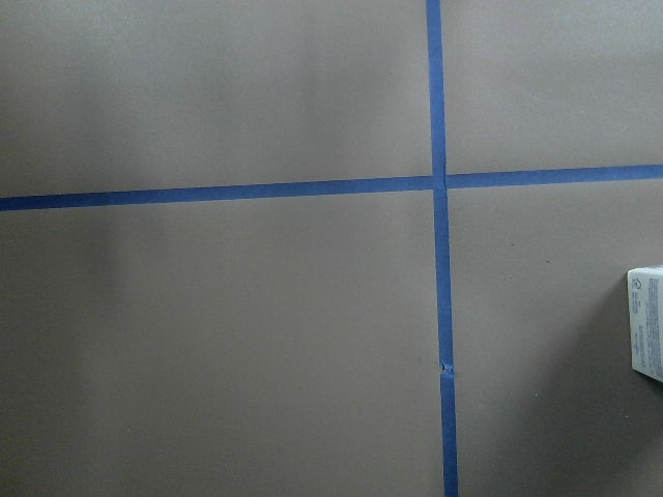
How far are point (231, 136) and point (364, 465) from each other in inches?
10.09

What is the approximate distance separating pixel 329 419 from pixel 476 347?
0.117 m

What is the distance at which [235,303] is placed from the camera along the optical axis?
1.149 feet

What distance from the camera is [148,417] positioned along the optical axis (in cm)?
35.6

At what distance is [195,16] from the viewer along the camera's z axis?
1.134 ft

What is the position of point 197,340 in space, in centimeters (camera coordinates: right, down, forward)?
(-9.8, 6.5, 35.2)

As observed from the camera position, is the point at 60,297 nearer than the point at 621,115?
No

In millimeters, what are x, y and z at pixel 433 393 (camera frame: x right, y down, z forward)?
(73, 102, 344)

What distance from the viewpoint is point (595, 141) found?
1.092ft

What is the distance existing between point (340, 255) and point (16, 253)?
0.242m

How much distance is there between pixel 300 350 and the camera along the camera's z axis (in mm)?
349

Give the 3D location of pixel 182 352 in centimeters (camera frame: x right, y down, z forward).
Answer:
(-10.9, 7.4, 35.3)

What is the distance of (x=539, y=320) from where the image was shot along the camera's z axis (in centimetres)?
33.9

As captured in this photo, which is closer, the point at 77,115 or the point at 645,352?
the point at 645,352

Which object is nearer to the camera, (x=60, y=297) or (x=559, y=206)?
(x=559, y=206)

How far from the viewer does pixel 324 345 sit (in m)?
0.348

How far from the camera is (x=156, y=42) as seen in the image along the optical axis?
1.141 ft

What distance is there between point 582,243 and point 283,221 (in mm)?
210

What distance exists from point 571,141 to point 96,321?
0.364 meters

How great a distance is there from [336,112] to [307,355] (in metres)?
0.176

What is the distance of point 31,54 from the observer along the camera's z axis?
35.3cm
